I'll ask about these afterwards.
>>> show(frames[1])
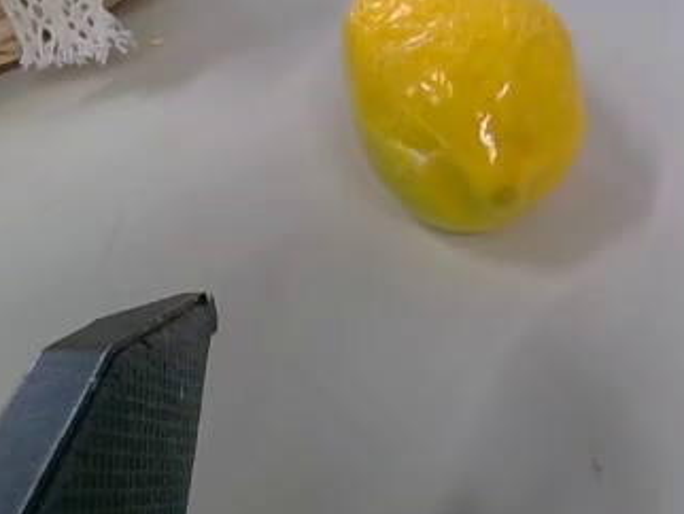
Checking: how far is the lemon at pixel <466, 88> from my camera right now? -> about 171 millimeters
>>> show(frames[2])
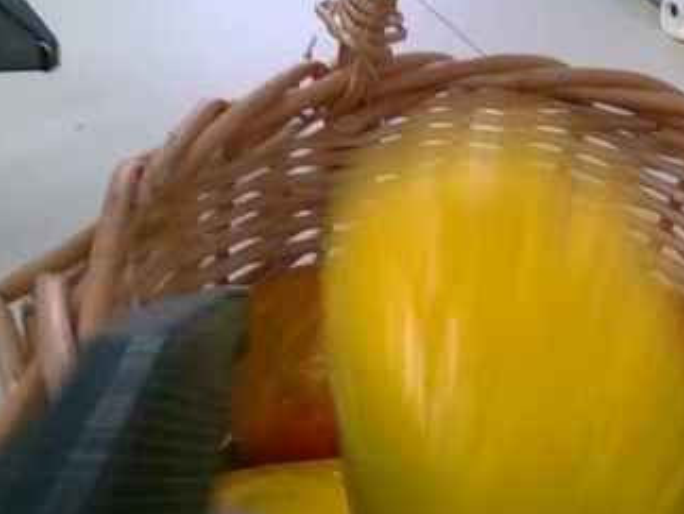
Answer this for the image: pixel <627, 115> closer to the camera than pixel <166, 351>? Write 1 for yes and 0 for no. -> 0
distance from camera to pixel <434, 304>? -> about 98 millimeters
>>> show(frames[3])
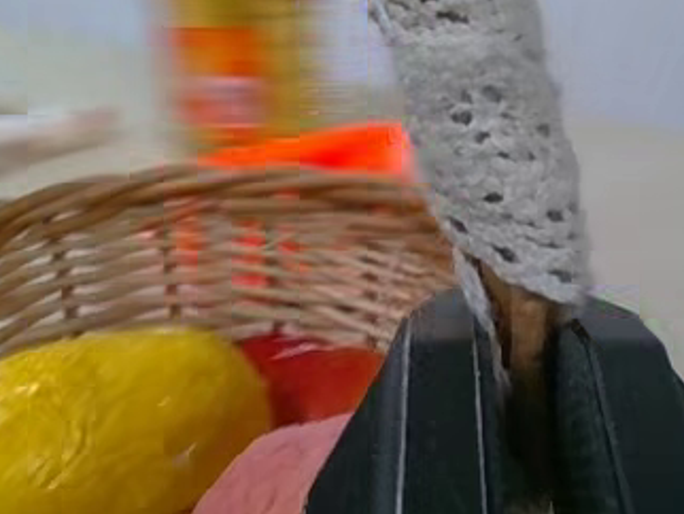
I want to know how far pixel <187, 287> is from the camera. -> about 267 millimeters
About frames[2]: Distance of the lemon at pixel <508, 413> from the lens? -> about 92 millimeters
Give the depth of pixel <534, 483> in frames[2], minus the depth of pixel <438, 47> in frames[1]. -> -87 millimeters
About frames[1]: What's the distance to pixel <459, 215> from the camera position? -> about 177 millimeters
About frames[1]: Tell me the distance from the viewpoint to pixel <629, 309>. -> about 168 millimeters
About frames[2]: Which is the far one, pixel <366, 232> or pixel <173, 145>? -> pixel <173, 145>
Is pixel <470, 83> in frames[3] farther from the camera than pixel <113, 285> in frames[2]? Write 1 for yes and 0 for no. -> 0
